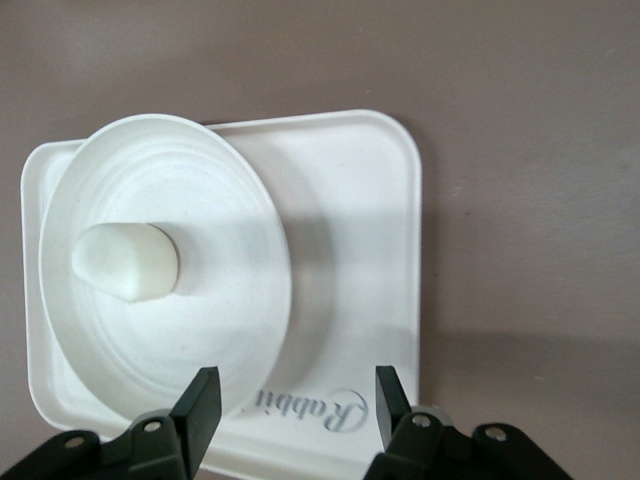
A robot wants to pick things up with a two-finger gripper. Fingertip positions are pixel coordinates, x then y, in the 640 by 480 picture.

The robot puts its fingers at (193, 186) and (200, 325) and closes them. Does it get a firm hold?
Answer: No

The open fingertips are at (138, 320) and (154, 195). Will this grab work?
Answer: Yes

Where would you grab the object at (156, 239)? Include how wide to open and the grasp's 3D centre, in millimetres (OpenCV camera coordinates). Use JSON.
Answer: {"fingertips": [[134, 194], [144, 323]], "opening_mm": 87, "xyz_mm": [-123, 12, 258]}

